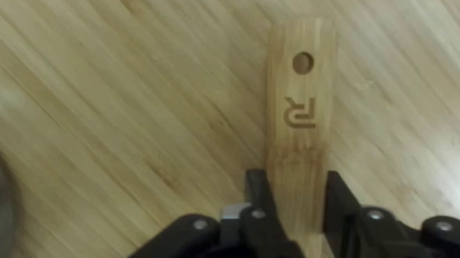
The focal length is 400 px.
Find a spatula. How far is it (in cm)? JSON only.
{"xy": [301, 138], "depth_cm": 14.8}
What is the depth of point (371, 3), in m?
0.16
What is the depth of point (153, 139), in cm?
17.0
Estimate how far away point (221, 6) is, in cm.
15.9
